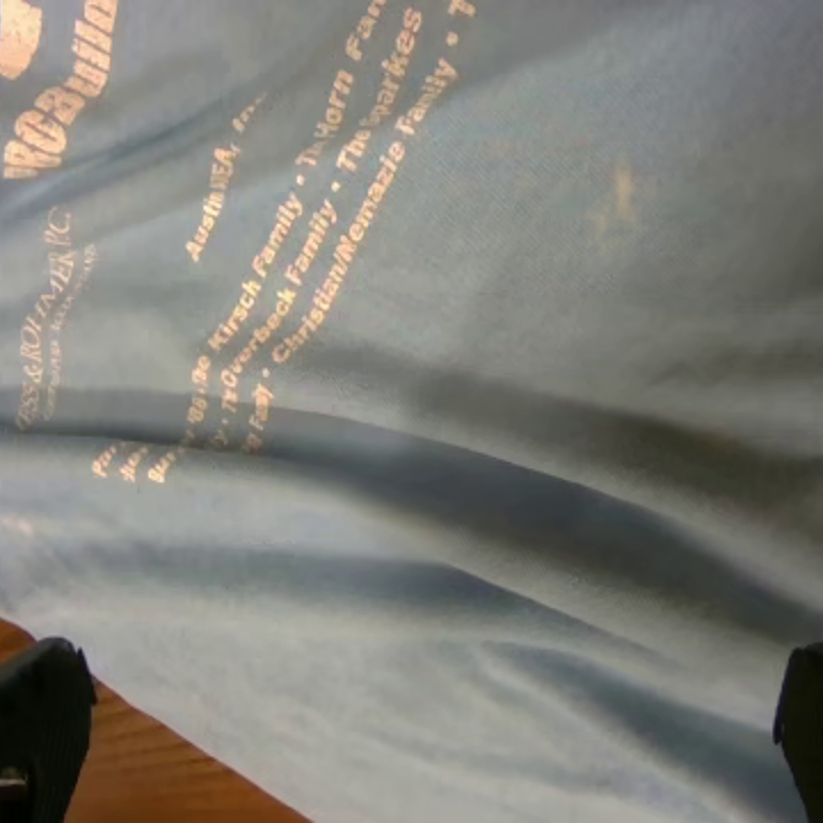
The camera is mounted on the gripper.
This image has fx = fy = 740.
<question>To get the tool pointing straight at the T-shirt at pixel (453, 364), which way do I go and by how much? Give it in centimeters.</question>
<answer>right by 0.4 centimetres and up by 0.9 centimetres</answer>
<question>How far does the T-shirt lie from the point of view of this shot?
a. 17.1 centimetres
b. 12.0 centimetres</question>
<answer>a</answer>
